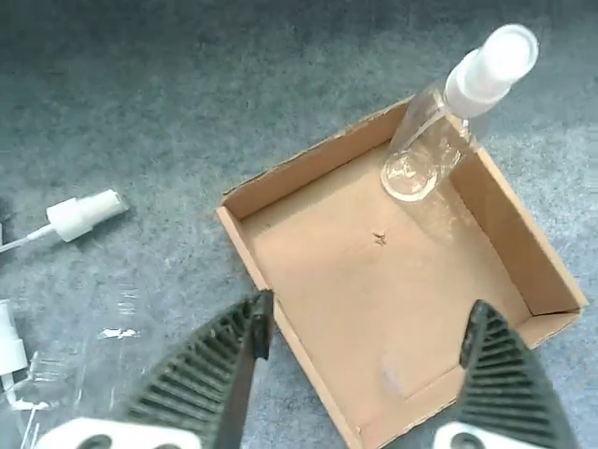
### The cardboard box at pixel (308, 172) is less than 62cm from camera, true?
yes

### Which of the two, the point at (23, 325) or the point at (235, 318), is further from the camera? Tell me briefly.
The point at (23, 325) lies farther out.

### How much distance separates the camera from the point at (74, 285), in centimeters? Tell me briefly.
Close to 26.1cm.

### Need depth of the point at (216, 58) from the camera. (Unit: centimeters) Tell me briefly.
Approximately 30.1cm.

